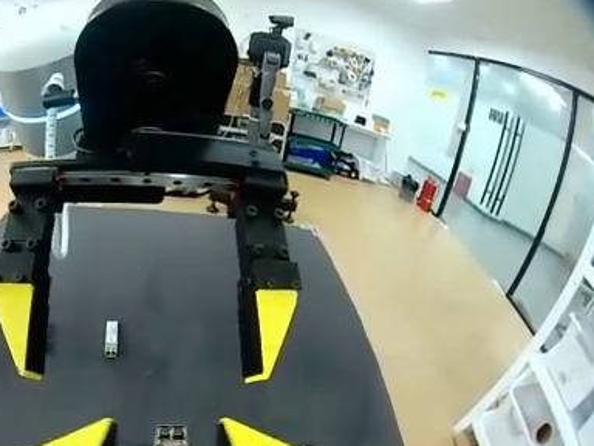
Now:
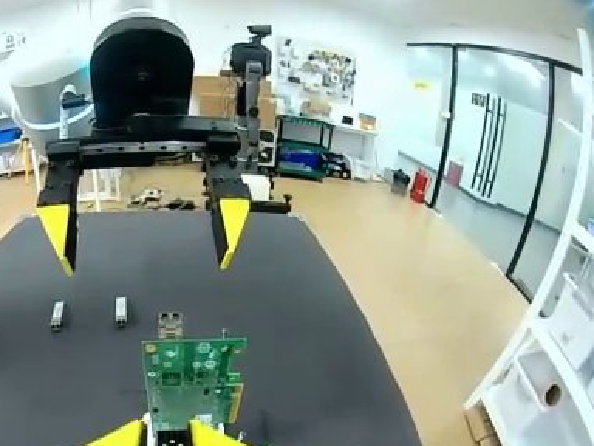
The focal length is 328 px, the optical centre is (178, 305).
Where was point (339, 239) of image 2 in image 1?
[343, 242]
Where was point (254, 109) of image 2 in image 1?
[268, 100]
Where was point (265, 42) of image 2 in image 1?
[285, 34]
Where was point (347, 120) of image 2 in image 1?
[360, 120]
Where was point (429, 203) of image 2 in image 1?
[435, 213]
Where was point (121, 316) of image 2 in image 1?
[111, 344]
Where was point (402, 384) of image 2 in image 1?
[395, 401]
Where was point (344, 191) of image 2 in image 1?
[350, 191]
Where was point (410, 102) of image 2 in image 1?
[426, 110]
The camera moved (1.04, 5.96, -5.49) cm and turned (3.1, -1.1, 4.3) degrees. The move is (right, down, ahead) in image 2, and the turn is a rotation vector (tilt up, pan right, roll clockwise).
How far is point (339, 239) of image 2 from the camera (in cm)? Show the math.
Same point in image 1: (343, 242)
Lens distortion: too large to triangulate
Estimated depth ≈ 230.2 cm
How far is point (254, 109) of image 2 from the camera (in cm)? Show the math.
Same point in image 1: (268, 100)
Lens distortion: too large to triangulate
Estimated depth ≈ 193.8 cm
